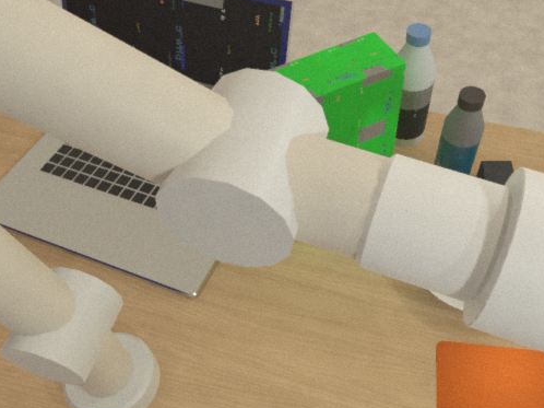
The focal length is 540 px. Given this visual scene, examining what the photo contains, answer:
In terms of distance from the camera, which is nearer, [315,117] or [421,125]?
[315,117]

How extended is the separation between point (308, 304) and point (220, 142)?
0.407 meters

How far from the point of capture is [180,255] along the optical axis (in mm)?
673

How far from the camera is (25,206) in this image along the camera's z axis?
745 millimetres

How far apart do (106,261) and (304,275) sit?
0.246 meters

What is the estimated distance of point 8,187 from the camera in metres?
0.769

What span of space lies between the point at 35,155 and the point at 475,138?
23.94 inches

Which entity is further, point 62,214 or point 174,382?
point 62,214

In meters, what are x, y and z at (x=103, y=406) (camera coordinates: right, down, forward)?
(-0.169, 0.203, 0.539)

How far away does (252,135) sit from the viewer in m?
0.257

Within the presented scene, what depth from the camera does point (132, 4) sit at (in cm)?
74.9

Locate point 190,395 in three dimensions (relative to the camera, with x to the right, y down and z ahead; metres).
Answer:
(-0.087, 0.206, 0.572)

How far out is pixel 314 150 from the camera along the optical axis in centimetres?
26.1

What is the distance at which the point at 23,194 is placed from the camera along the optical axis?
0.759 metres

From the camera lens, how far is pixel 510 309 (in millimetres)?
224

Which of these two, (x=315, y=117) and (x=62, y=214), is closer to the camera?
(x=315, y=117)

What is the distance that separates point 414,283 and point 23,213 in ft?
2.048

